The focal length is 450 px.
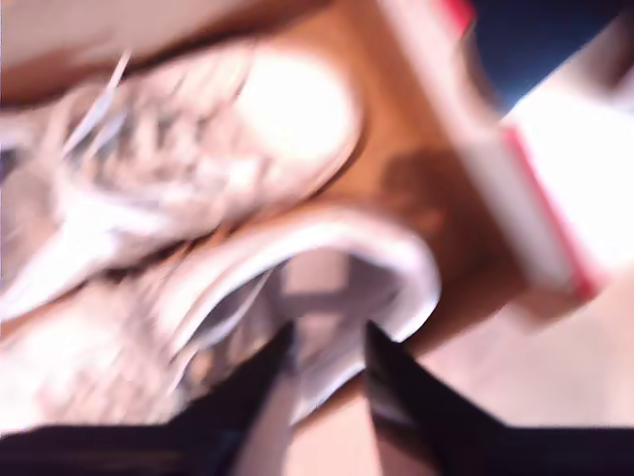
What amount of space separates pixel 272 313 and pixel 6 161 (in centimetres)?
17.4

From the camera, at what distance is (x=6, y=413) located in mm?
250

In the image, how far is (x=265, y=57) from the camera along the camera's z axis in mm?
262

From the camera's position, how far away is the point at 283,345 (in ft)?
0.368

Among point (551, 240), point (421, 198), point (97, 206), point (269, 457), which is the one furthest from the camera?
point (421, 198)

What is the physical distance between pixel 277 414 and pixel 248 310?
6.85 inches

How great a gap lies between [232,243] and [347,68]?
0.459ft

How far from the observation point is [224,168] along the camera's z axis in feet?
0.851

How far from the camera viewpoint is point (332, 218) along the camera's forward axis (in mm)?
215

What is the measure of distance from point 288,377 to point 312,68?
0.657ft

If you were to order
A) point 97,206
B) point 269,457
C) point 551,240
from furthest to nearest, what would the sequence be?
point 97,206 > point 551,240 > point 269,457

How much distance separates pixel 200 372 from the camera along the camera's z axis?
0.876ft

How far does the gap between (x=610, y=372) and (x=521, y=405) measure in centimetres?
7.1

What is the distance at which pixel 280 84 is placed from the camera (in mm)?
261

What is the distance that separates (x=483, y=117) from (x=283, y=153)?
115 millimetres

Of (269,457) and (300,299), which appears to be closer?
(269,457)

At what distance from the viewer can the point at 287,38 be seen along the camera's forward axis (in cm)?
28.4

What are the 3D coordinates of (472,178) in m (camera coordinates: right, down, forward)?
(0.077, -0.031, 0.232)

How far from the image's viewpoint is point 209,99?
0.865 feet

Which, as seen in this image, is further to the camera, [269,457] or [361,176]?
[361,176]

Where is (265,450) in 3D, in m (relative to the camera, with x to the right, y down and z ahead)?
(-0.012, 0.044, 0.093)

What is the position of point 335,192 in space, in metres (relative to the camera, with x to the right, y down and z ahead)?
(0.008, -0.029, 0.290)

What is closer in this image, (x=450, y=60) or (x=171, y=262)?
(x=450, y=60)
